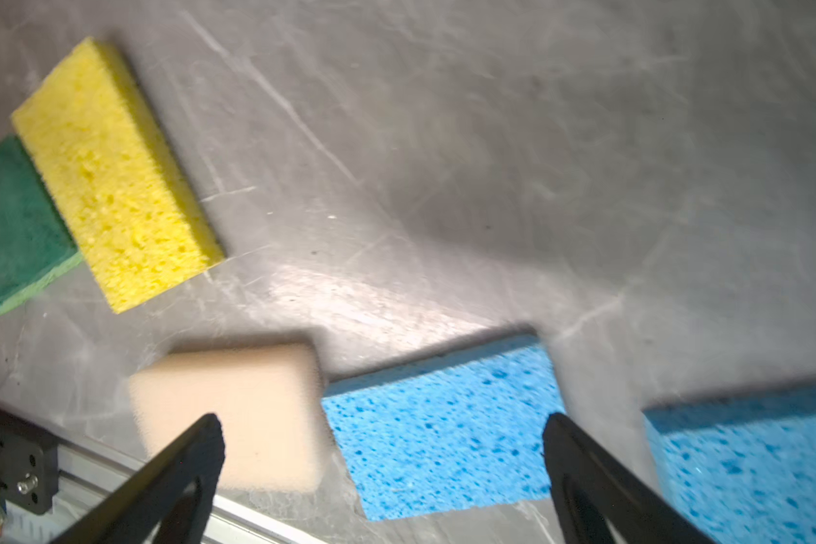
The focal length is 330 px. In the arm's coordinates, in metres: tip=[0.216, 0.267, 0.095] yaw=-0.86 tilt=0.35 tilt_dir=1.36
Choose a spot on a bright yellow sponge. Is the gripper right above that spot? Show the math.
Bright yellow sponge: at (87, 128)
Going straight down, the gripper lands at: (418, 316)
Error right in the image ≈ -0.180 m
Error up in the image ≈ 0.092 m
Image right, in the arm's axes = (cos(yaw), sin(yaw)) = (cos(-0.86), sin(-0.86)) = (0.652, -0.758)
Image up, in the arm's axes = (-sin(yaw), cos(yaw)) = (0.758, 0.652)
Move = error right * image right + error up * image up = -0.180 * (0.652, -0.758) + 0.092 * (0.758, 0.652) = (-0.048, 0.196) m
Target = tip + move = (0.216, 0.267) + (-0.048, 0.196) = (0.168, 0.463) m
Length of the move = sqrt((-0.048)^2 + 0.196^2) = 0.202 m
Lined up (within 0.02 m)? 0.202 >= 0.02, so no
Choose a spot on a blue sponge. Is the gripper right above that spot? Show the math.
Blue sponge: at (436, 423)
Going straight down, the gripper lands at: (418, 316)
Error right in the image ≈ 0.011 m
Error up in the image ≈ -0.049 m
Image right, in the arm's axes = (cos(yaw), sin(yaw)) = (cos(-0.86), sin(-0.86)) = (0.652, -0.758)
Image up, in the arm's axes = (-sin(yaw), cos(yaw)) = (0.758, 0.652)
Move = error right * image right + error up * image up = 0.011 * (0.652, -0.758) + (-0.049) * (0.758, 0.652) = (-0.030, -0.040) m
Target = tip + move = (0.216, 0.267) + (-0.030, -0.040) = (0.186, 0.227) m
Length of the move = sqrt((-0.030)^2 + (-0.040)^2) = 0.050 m
Lined up (within 0.02 m)? 0.050 >= 0.02, so no
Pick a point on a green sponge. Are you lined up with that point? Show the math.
Green sponge: at (0, 241)
Going straight down, the gripper lands at: (418, 316)
Error right in the image ≈ -0.258 m
Error up in the image ≈ 0.030 m
Image right, in the arm's axes = (cos(yaw), sin(yaw)) = (cos(-0.86), sin(-0.86)) = (0.652, -0.758)
Image up, in the arm's axes = (-sin(yaw), cos(yaw)) = (0.758, 0.652)
Move = error right * image right + error up * image up = -0.258 * (0.652, -0.758) + 0.030 * (0.758, 0.652) = (-0.145, 0.215) m
Target = tip + move = (0.216, 0.267) + (-0.145, 0.215) = (0.071, 0.482) m
Length of the move = sqrt((-0.145)^2 + 0.215^2) = 0.259 m
Lined up (within 0.02 m)? 0.259 >= 0.02, so no
